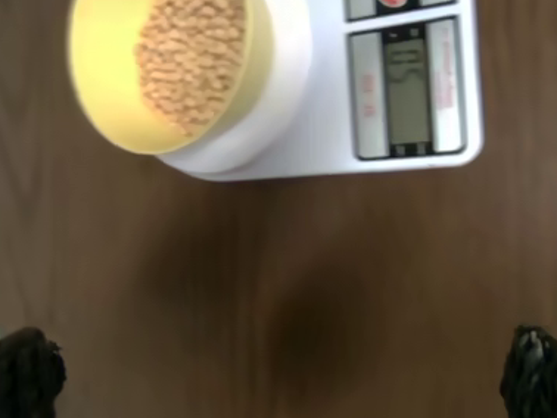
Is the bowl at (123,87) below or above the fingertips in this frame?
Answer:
In the frame, the bowl at (123,87) is above the fingertips.
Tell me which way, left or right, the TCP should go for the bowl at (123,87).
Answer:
The bowl at (123,87)? left.
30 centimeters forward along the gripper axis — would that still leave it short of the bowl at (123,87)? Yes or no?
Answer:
No.
